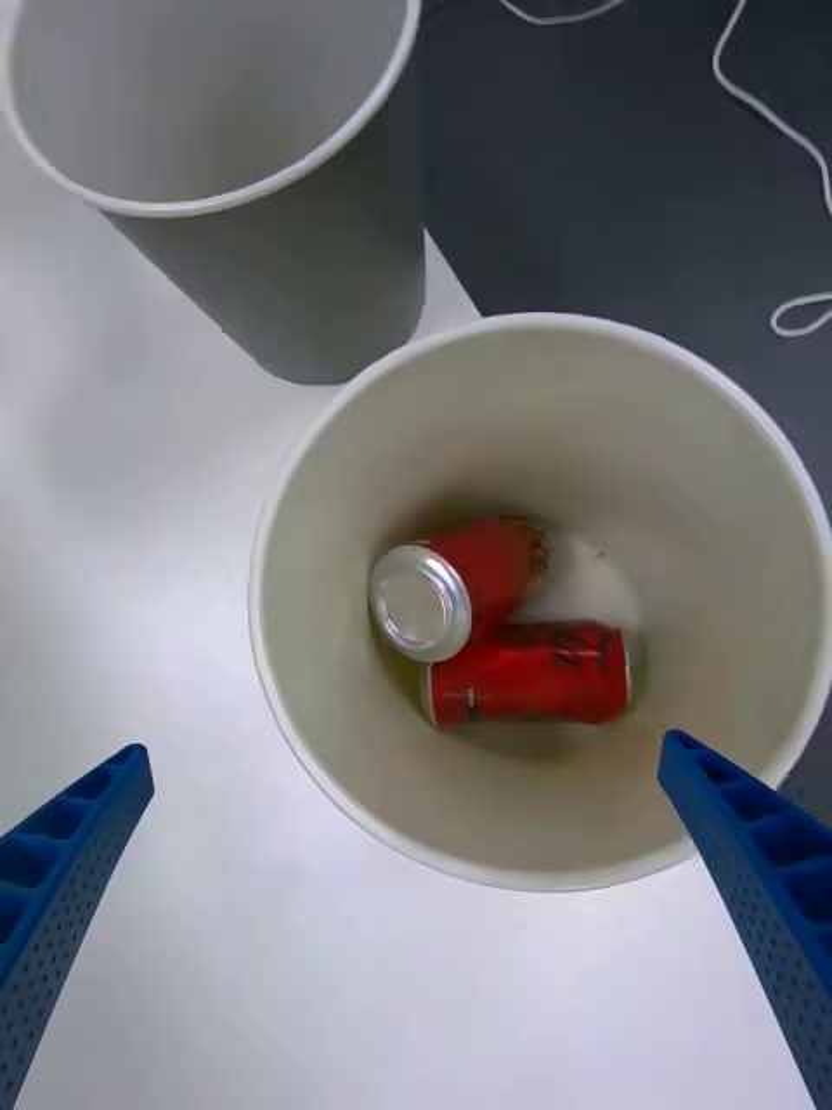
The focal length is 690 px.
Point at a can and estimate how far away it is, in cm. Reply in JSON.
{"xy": [434, 599], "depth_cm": 35.7}
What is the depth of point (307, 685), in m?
0.28
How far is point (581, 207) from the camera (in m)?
1.14
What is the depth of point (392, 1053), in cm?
43.2
